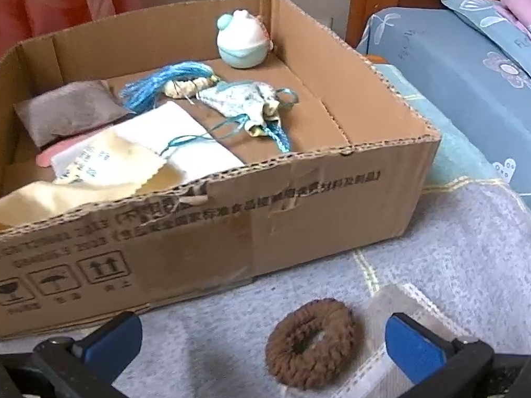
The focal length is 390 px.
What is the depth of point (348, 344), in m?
0.154
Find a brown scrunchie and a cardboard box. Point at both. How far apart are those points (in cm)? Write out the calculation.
Brown scrunchie: pixel (301, 360), depth ≈ 15.3 cm
Cardboard box: pixel (347, 188), depth ≈ 16.9 cm
Difference across the image ≈ 7.5 cm
Depth difference = 16.9 − 15.3 = 1.6 cm
Total distance = √(difference across the image² + depth difference²) = √(7.5² + 1.6²) = 7.7 cm
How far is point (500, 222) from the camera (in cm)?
22.9
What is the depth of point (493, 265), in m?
0.210
